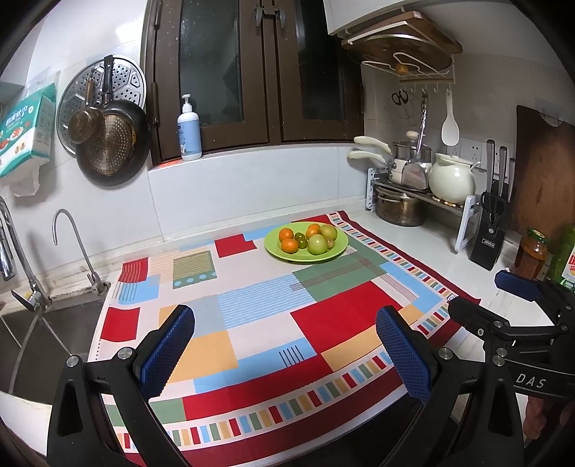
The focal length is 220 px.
Input: So how far away from us is the green plate @ x=273, y=243 in this picture?
Output: 0.583 meters.
Input: Camera distance of the spot at pixel x=383, y=216?
Output: 0.708 meters.
Input: which is nearer, the spot at pixel x=382, y=225 or the colourful patchwork cloth @ x=252, y=323
Output: The colourful patchwork cloth @ x=252, y=323.
